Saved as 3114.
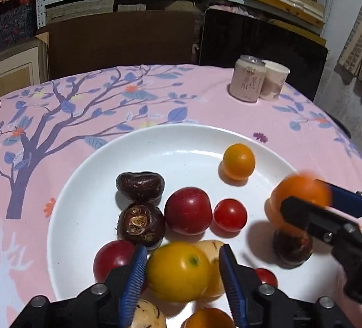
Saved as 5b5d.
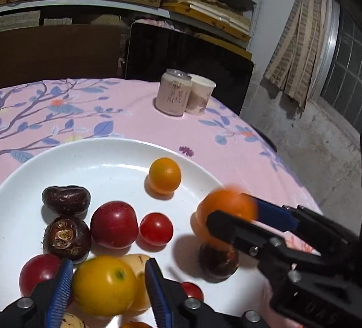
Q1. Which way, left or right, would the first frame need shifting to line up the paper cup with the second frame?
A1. left

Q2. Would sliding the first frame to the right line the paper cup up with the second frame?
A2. no

